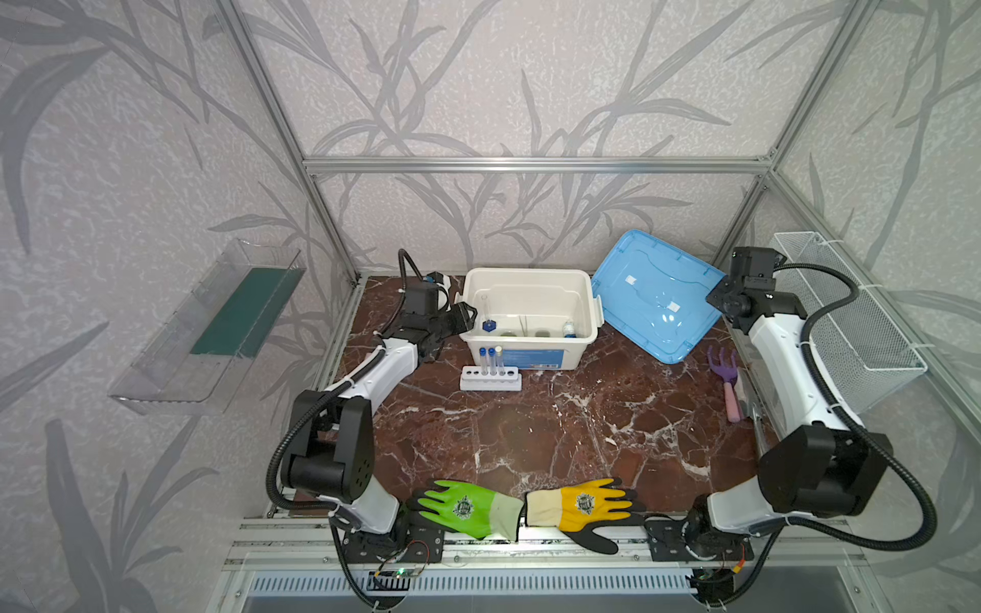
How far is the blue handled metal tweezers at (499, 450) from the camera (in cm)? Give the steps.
Opposite edges: (482, 473), (516, 428)
Actual span ~ 12.6 cm
Apparent span = sqrt((516 - 482)**2 + (473 - 428)**2) = 56 px
Focal length ~ 380 px
Distance from the camera = focal length * actual span / apparent span = 380 * 12.6 / 56 = 85.5 cm
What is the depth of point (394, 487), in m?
0.833
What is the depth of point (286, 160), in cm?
93.4
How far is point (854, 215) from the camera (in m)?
0.768
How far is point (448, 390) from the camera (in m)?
0.985
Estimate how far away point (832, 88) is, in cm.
81.1
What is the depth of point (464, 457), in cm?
87.7
